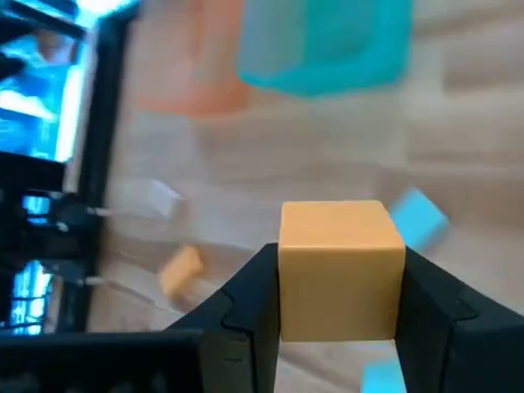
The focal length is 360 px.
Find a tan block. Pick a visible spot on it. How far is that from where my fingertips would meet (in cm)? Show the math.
Where the fingertips would meet: pixel (332, 257), depth ≈ 10.9 cm
Tan block: pixel (340, 245), depth ≈ 8.4 cm
Forward = object depth - fingertip depth = 8.4 - 10.9 = -2.5 cm
Right of the fingertips ≈ -0.1 cm
Down from the fingertips ≈ -0.7 cm
Total distance = sqrt(forward^2 + right^2 + down^2) = sqrt((-2.5)^2 + (-0.1)^2 + (-0.7)^2) = 2.6 cm
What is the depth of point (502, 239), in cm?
21.6
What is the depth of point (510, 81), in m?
0.224
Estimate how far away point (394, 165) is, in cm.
26.8
